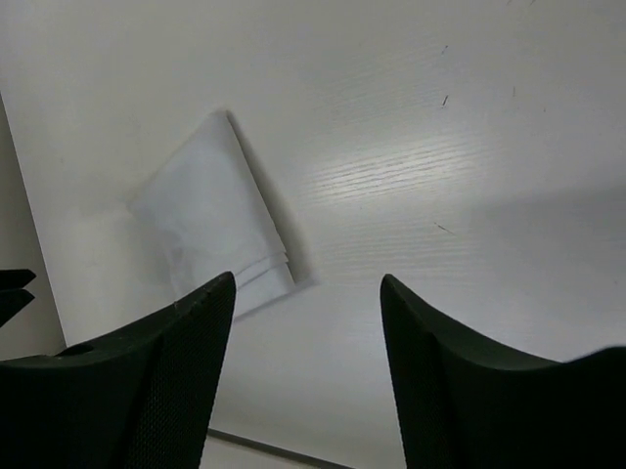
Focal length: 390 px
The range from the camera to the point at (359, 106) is 32.3 cm.
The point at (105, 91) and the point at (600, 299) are 58.8 cm apart.
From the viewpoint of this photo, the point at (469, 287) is 30.1 cm away.
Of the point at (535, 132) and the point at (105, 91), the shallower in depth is the point at (535, 132).
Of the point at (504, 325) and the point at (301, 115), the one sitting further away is the point at (301, 115).
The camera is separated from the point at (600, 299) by 25.7 cm.
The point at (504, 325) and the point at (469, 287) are 3.8 cm apart.
